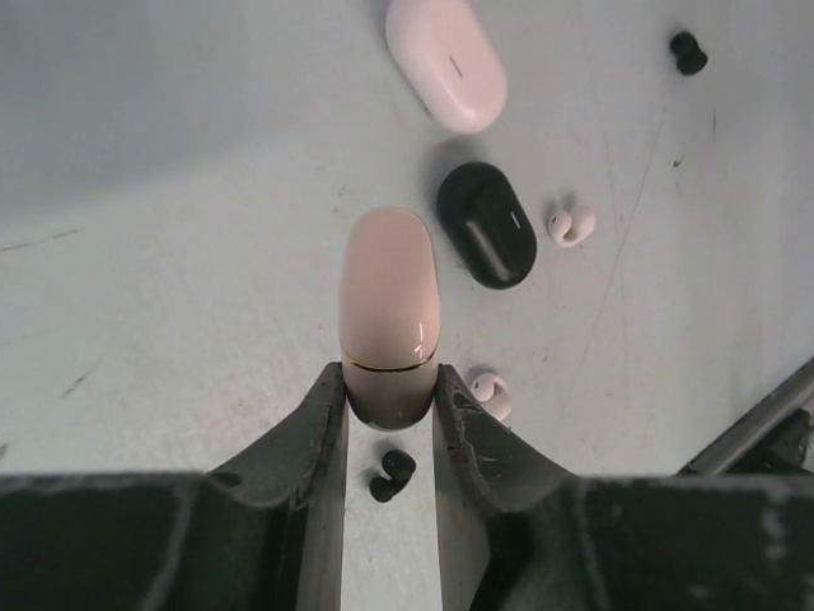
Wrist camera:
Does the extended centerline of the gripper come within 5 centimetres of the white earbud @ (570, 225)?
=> no
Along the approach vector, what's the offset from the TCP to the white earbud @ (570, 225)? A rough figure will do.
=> 14 centimetres
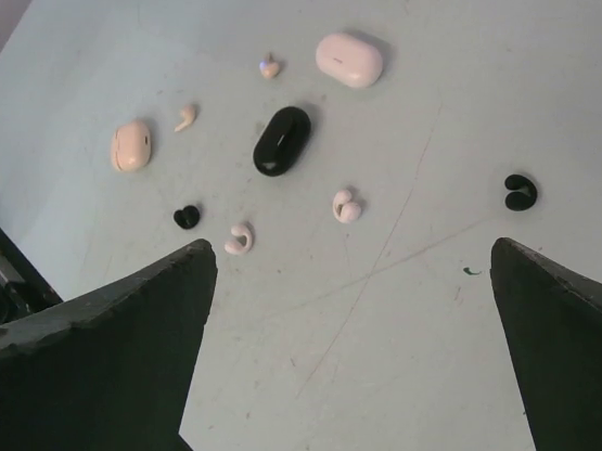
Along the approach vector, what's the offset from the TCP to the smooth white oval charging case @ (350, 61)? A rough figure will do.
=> 26 centimetres
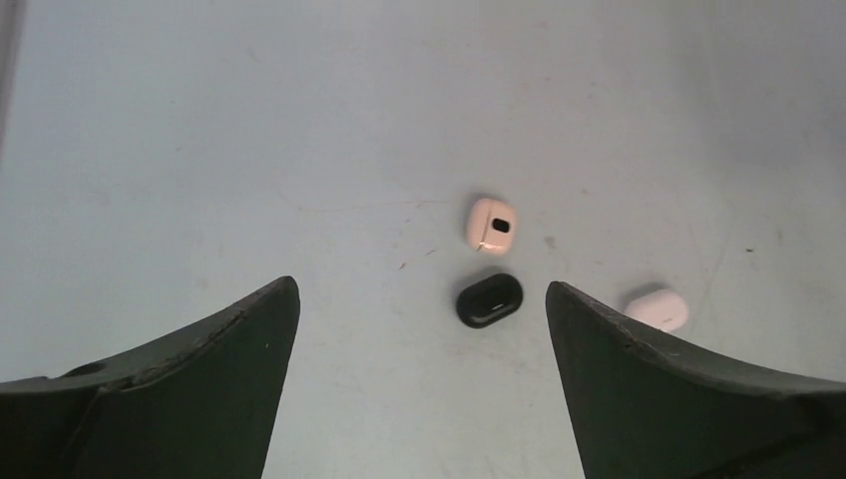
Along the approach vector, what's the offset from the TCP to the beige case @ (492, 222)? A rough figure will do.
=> 19 centimetres
